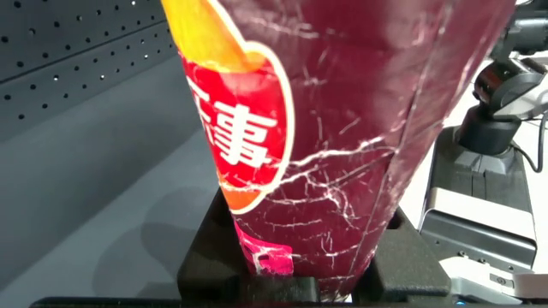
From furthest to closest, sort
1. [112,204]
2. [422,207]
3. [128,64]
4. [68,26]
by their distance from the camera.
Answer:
[422,207] → [128,64] → [68,26] → [112,204]

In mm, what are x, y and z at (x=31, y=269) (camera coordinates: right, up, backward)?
(-177, -81, -204)

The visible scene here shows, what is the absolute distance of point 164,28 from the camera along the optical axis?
41.5cm

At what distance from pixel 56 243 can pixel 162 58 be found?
307 millimetres

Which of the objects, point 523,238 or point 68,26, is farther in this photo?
point 523,238

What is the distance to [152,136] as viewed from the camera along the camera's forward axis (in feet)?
1.041

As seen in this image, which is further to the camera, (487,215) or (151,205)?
(487,215)

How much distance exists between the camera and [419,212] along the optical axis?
45.5cm

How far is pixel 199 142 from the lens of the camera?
320mm

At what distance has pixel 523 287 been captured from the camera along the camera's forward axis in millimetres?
348

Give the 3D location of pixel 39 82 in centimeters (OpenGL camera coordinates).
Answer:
(-24.9, 8.1, -29.7)

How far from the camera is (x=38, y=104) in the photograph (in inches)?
11.92

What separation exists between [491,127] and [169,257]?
1.773ft

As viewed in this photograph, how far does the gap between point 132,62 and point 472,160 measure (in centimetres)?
58.7

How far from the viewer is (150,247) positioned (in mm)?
226

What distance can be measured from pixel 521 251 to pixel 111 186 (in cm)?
52.2

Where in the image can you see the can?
(325,128)

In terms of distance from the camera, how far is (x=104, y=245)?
223 mm
